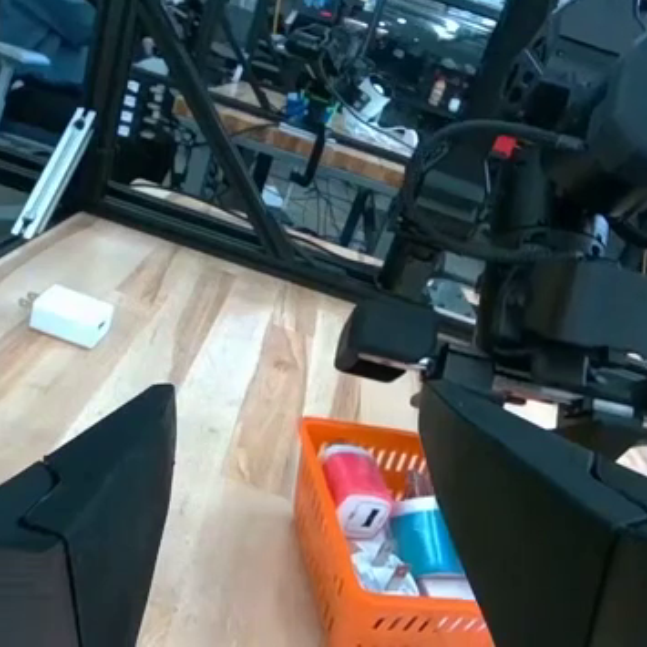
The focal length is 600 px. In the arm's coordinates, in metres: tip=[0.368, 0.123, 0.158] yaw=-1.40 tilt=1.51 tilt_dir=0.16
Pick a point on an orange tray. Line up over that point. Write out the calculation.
Orange tray: at (365, 618)
Going straight down, the gripper lands: below the image
Error right in the image ≈ 0.069 m
Error up in the image ≈ 0.077 m
Image right, in the arm's axes = (cos(yaw), sin(yaw)) = (cos(-1.40), sin(-1.40)) = (0.170, -0.985)
Image up, in the arm's axes = (-sin(yaw), cos(yaw)) = (0.985, 0.170)
Move = error right · image right + error up · image up = 0.069 · (0.170, -0.985) + 0.077 · (0.985, 0.170) = (0.088, -0.055) m
Goal = tip + move = (0.368, 0.123) + (0.088, -0.055) = (0.456, 0.068) m
Distance to move = √(0.088² + (-0.055)²) = 0.104 m
Already lined up (within 0.02 m)? 0.104 ≥ 0.02, so no
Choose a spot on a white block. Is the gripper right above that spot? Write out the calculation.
White block: at (70, 316)
Going straight down, the gripper lands: below the image
Error right in the image ≈ -0.110 m
Error up in the image ≈ 0.282 m
Image right, in the arm's axes = (cos(yaw), sin(yaw)) = (cos(-1.40), sin(-1.40)) = (0.170, -0.985)
Image up, in the arm's axes = (-sin(yaw), cos(yaw)) = (0.985, 0.170)
Move = error right · image right + error up · image up = -0.110 · (0.170, -0.985) + 0.282 · (0.985, 0.170) = (0.259, 0.156) m
Goal = tip + move = (0.368, 0.123) + (0.259, 0.156) = (0.627, 0.279) m
Distance to move = √(0.259² + 0.156²) = 0.302 m
Lined up (within 0.02 m)? 0.302 ≥ 0.02, so no
